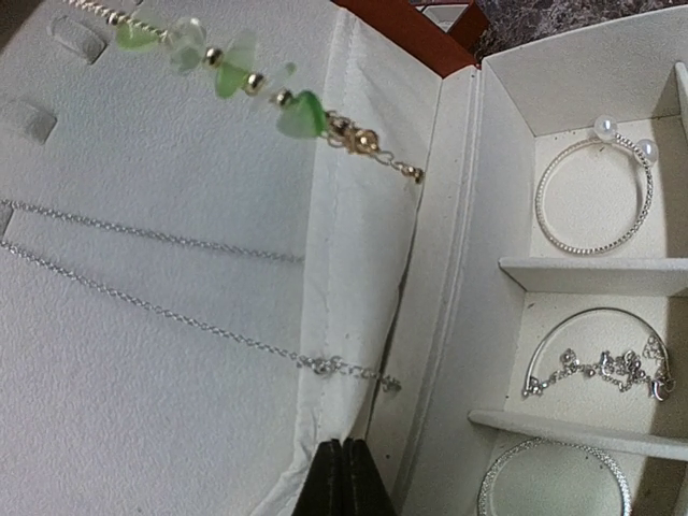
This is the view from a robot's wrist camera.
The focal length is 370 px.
depth from camera for the spot at pixel column 276, row 303
Use inches. Tell me briefly.
5.1 inches from the camera.
In terms of distance from the camera, does the spot at pixel column 114, row 492 exceed the spot at pixel column 535, row 281? Return a boolean.
False
Depth to the spot at pixel column 441, row 385, please. Use inches. Tell me briefly.
It's about 4.3 inches away.
How far does the spot at pixel column 232, row 310 lie from the point of view of this shot? Use inches. Tell me briefly.
Looks like 4.8 inches.
Estimate how far from the lens the spot at pixel column 163, row 469 is. Use inches. Tell me briefly.
4.0 inches.
camera to the spot at pixel column 83, row 34 distance pls
Use inches. Tell me briefly.
4.0 inches or so.
